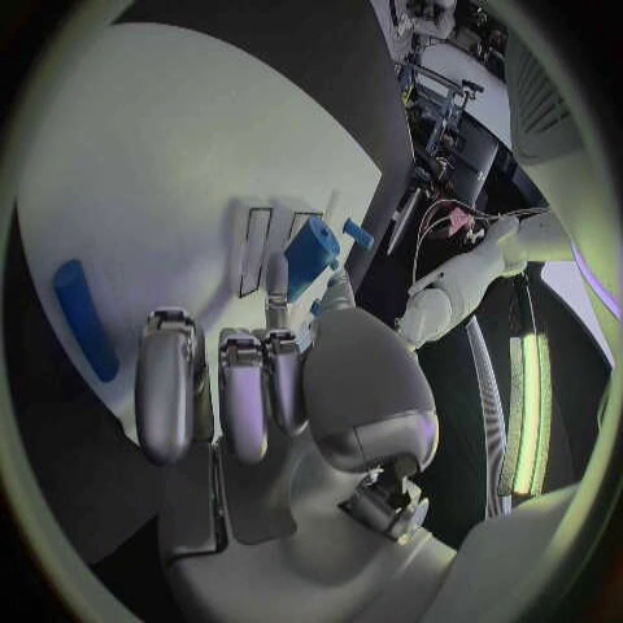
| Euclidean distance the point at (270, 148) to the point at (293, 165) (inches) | 1.0 |
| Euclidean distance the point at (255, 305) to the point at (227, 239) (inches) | 2.8 |
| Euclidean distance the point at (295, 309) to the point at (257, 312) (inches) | 3.3 |
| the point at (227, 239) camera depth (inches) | 4.0 |
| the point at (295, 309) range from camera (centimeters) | 25.1 |
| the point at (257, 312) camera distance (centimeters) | 17.5 |
